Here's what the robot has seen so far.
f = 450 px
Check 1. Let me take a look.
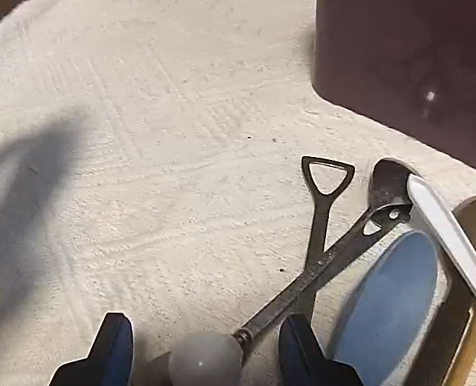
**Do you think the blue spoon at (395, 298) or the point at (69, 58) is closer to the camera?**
The blue spoon at (395, 298) is in front.

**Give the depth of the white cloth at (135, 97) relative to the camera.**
Maybe 215 mm.

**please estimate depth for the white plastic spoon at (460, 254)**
That's 146 mm.

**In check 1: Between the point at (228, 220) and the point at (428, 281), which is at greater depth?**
That's the point at (228, 220).

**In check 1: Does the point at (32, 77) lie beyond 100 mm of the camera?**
Yes.

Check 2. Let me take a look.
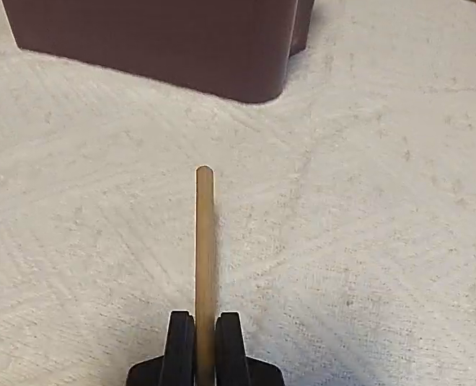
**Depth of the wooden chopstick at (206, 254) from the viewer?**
Close to 160 mm.

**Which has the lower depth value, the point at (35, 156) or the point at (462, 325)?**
That's the point at (462, 325).

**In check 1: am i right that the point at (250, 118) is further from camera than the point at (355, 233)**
Yes.

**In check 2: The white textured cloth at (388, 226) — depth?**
174 mm.

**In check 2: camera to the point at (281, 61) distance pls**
I'd estimate 205 mm.

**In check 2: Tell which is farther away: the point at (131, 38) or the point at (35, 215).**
the point at (131, 38)

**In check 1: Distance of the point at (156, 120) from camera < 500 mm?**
Yes.

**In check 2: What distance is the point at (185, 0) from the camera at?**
183 mm, roughly.

